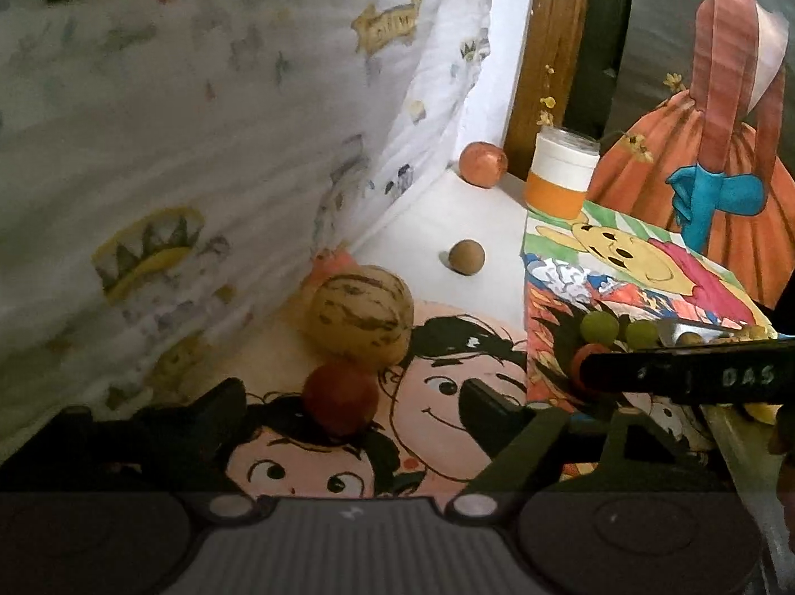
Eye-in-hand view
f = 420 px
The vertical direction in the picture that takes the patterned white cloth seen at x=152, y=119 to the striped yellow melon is down.
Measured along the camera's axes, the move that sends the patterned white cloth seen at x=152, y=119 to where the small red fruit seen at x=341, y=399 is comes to 0.037 metres to the right, 0.079 metres down and 0.083 metres forward.
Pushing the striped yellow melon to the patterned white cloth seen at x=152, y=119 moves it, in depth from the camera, closer
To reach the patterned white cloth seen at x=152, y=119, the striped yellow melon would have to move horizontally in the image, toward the left.
